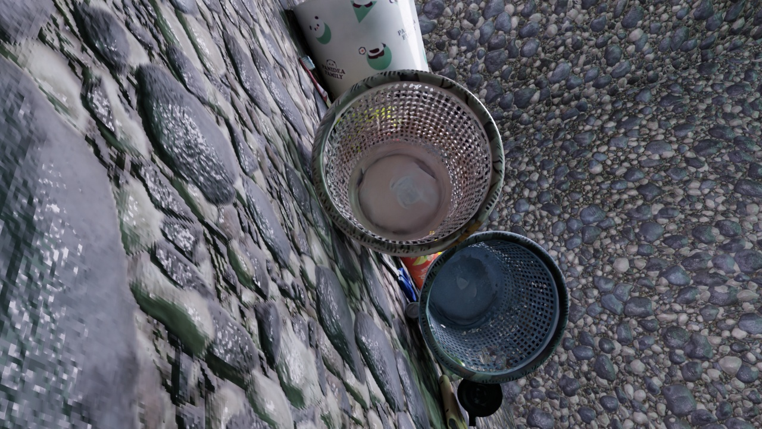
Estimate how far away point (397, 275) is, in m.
0.925
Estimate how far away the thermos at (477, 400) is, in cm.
94.4
